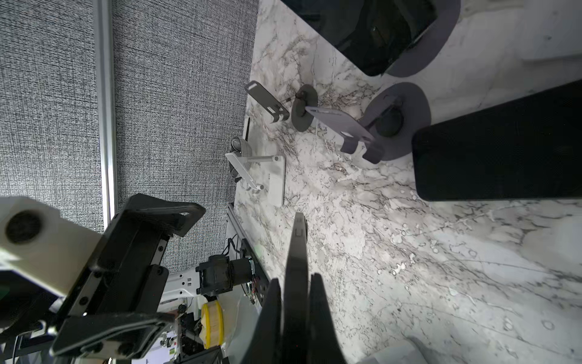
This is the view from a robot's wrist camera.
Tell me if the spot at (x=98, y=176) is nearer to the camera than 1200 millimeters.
Yes
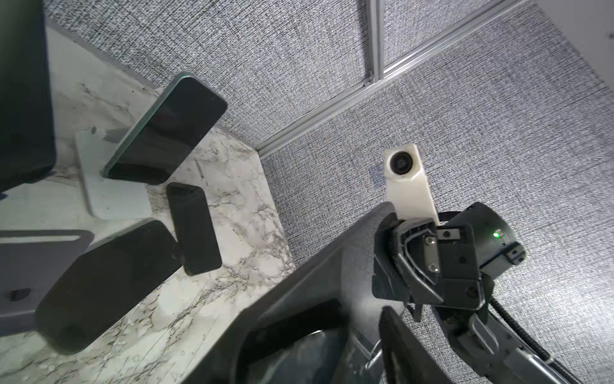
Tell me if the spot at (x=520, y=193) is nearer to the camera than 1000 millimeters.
Yes
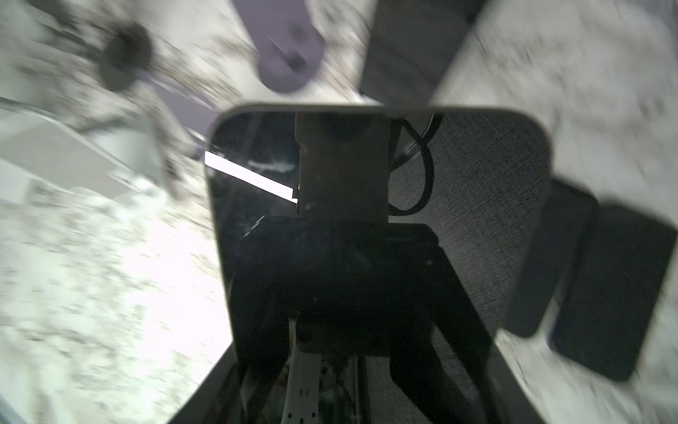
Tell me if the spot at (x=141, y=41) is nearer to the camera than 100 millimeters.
No
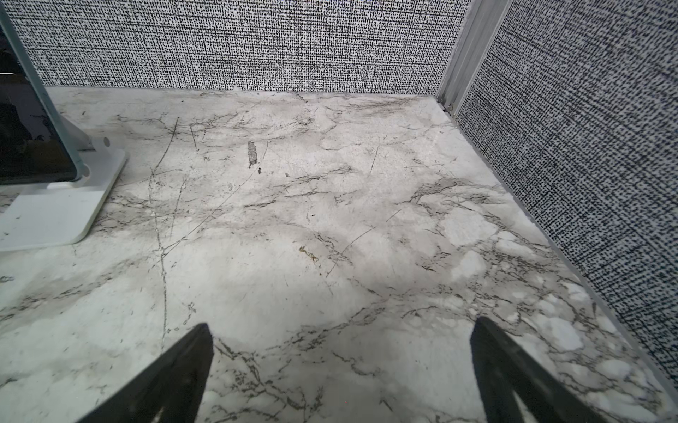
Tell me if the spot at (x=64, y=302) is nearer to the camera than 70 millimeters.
No
